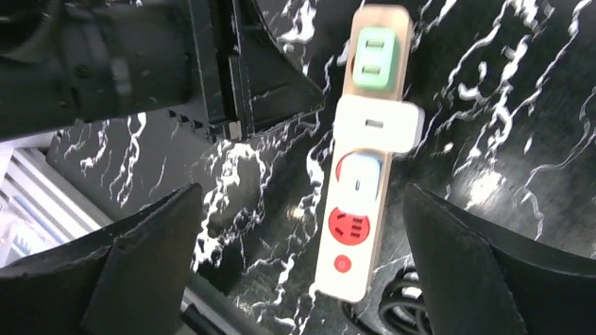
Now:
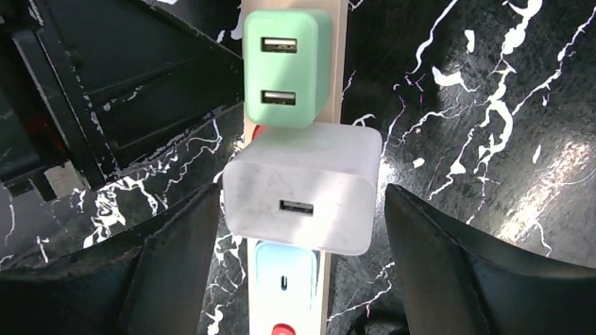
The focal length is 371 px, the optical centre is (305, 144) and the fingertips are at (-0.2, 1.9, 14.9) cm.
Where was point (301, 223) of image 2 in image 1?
[375, 133]
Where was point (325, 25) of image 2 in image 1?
[398, 43]
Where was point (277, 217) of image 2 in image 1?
[363, 129]
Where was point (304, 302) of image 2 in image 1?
[367, 200]
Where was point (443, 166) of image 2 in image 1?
[465, 150]
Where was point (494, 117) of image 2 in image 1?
[499, 118]
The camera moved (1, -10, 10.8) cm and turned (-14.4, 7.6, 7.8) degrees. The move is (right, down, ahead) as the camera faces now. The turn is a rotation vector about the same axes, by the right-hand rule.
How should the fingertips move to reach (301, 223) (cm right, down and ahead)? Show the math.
Match in image 1: (375, 133)
Lens distortion: small
With the camera's turn undone = (375, 133) rotated by (14.4, -7.6, -7.8) degrees = (318, 32)
Shift in y = 32 - 223 = -191 px
Pixels from centre = 32 - 144 = -112 px
Depth = (focal length * move down - pixels from centre * move ahead) / shift = (371 * (-10) - (-112) * 10.8) / (-191) = (-3710 - (-1209.6)) / (-191) = -2500.4 / (-191) = 13.1 cm
Right of the camera = (x - centre x) * depth / focal length = (301 - 305) * 13.1 / 371 = -0.1 cm
Down from the camera = (y - centre y) * depth / focal length = (223 - 144) * 13.1 / 371 = 2.8 cm
Offset = (right, down, depth) - fingertips = (-0.1, 2.8, 13.1) - (-0.2, 1.9, 14.9) = (0.1, 0.9, -1.8) cm
Between the fingers? yes
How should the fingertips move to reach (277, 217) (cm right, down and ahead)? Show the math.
Match in image 1: (363, 129)
Lens distortion: small
With the camera's turn undone = (363, 129) rotated by (14.4, -7.6, -7.8) degrees = (306, 29)
Shift in y = 29 - 217 = -188 px
Pixels from centre = 29 - 144 = -115 px
Depth = (focal length * move down - pixels from centre * move ahead) / shift = (371 * (-10) - (-115) * 10.8) / (-188) = (-3710 - (-1242)) / (-188) = -2468 / (-188) = 13.1 cm
Right of the camera = (x - centre x) * depth / focal length = (277 - 305) * 13.1 / 371 = -1.0 cm
Down from the camera = (y - centre y) * depth / focal length = (217 - 144) * 13.1 / 371 = 2.6 cm
Offset = (right, down, depth) - fingertips = (-1.0, 2.6, 13.1) - (-0.2, 1.9, 14.9) = (-0.8, 0.7, -1.8) cm
Between the fingers? yes
